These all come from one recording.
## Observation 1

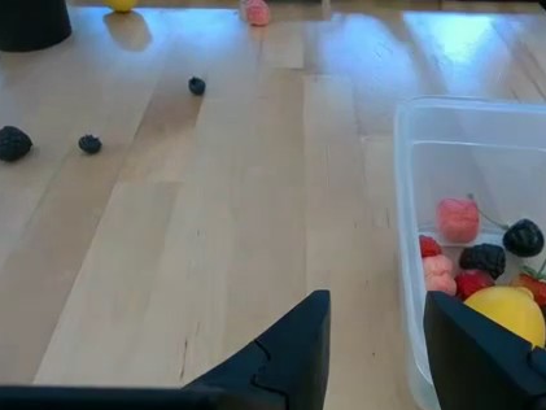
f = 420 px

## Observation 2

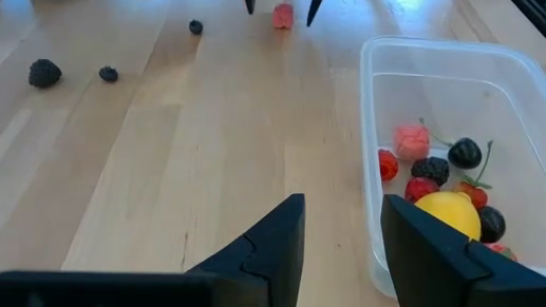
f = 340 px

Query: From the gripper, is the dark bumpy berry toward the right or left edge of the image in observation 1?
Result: Left
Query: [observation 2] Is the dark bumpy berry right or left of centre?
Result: Right
